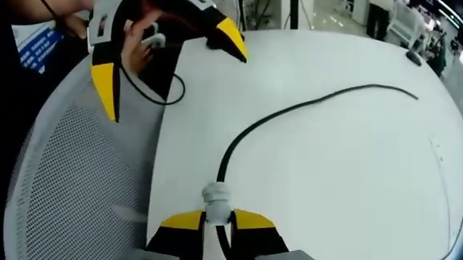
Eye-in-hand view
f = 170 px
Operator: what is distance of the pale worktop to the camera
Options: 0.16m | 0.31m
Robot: 0.16m
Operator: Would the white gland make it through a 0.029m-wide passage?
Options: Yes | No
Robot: Yes
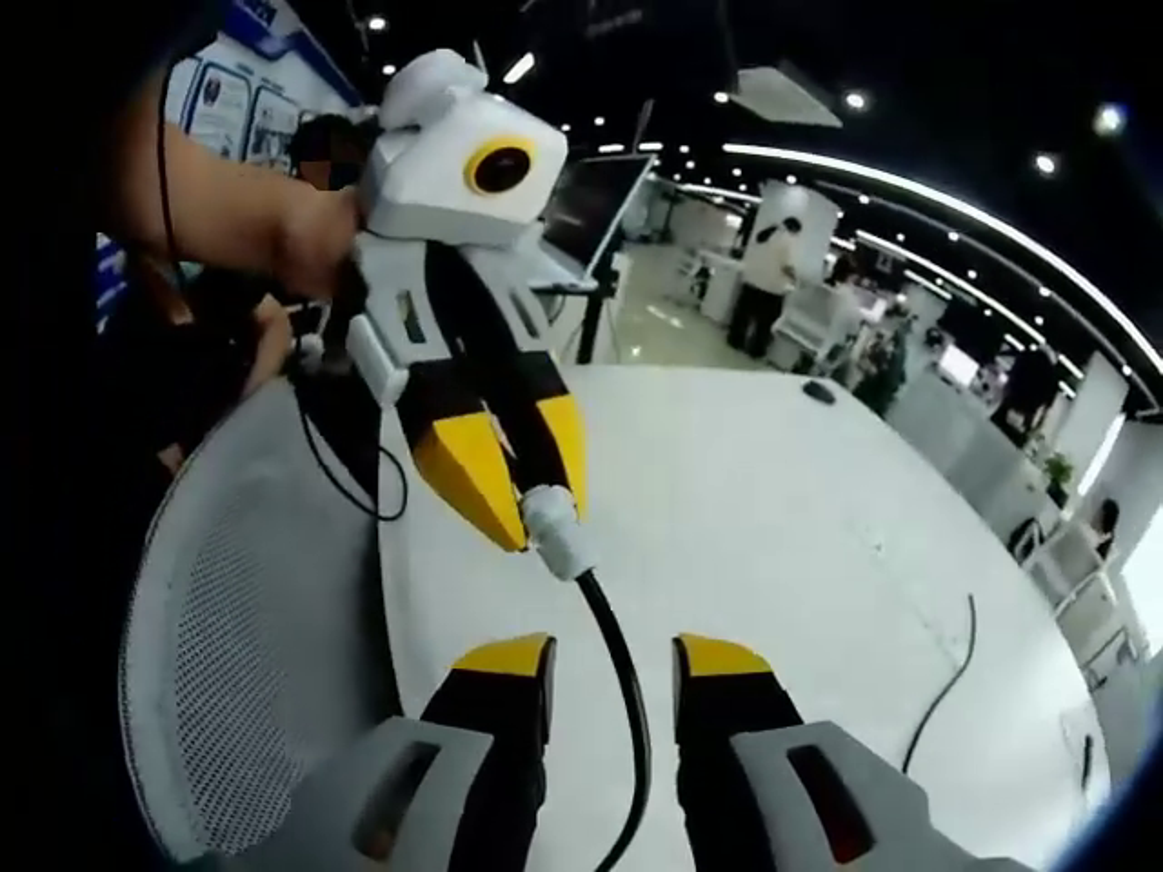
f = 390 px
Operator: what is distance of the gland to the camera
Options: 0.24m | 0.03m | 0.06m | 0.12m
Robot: 0.12m
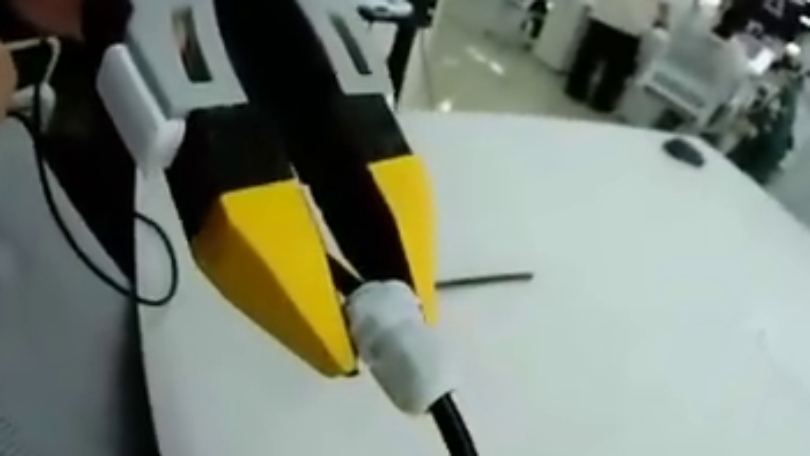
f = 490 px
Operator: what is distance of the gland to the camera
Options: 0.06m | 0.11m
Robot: 0.11m
